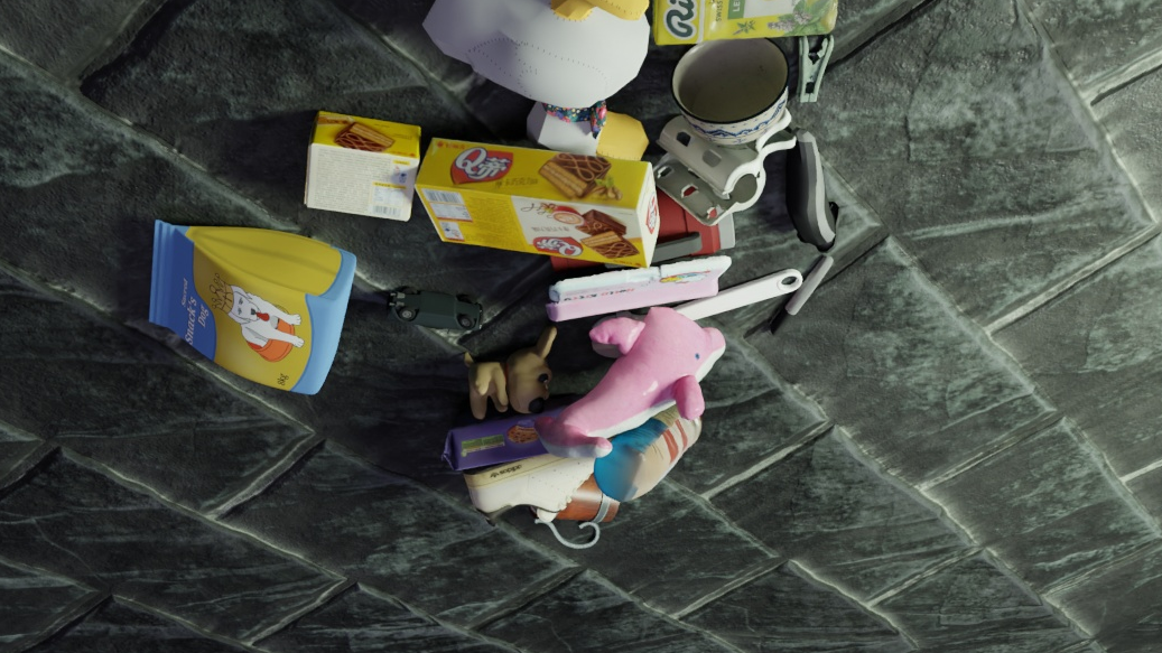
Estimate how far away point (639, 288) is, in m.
1.141
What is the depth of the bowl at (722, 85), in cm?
101.2
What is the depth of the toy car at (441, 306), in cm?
120.4
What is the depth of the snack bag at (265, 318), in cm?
113.1
